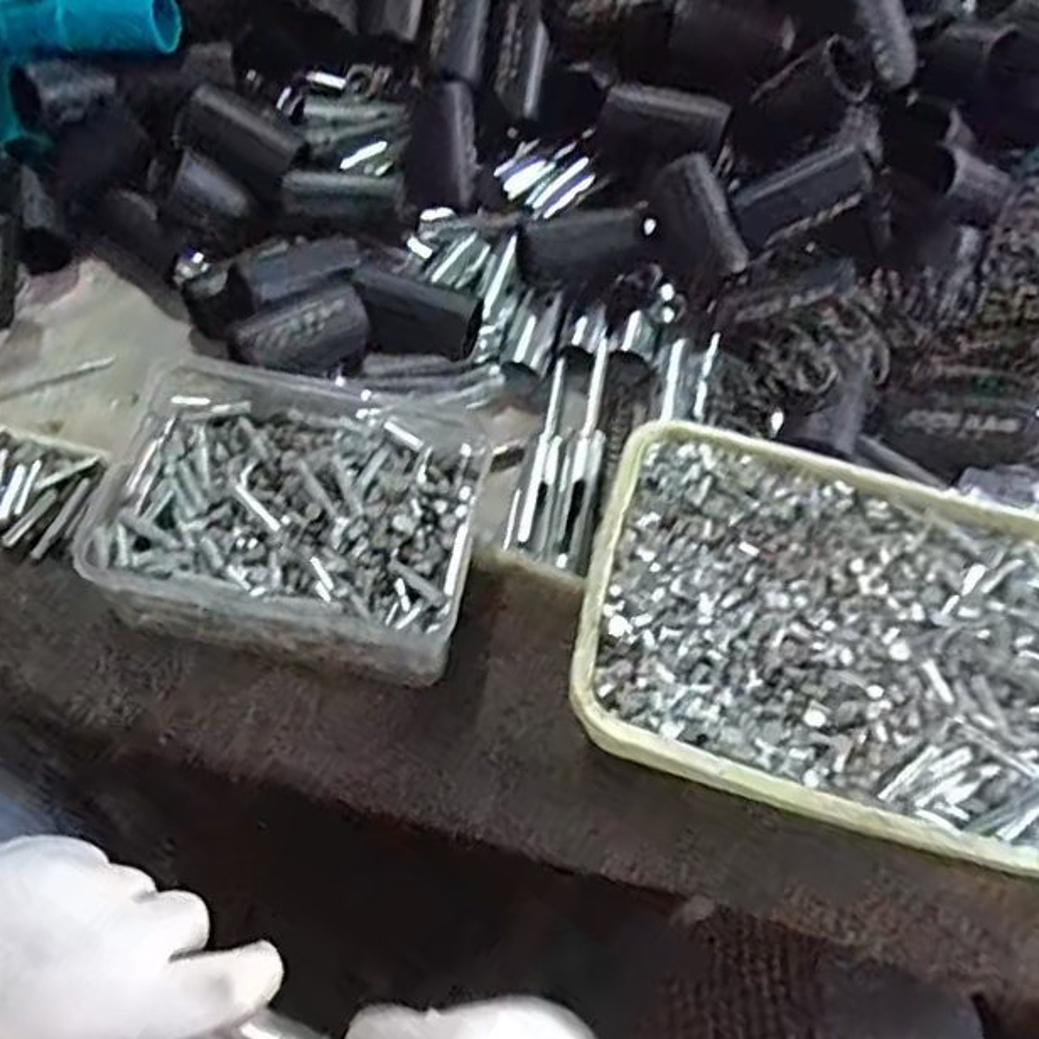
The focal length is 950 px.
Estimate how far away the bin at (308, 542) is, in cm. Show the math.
Endpoints: (104, 476), (472, 556)
Physical size ≈ 15.5 cm
Size in the image = √((472 - 104)² + (556 - 476)²) = 377 px
Depth = focal length × physical size / size in the image = 950 × 15.5 / 377 = 39.1 cm
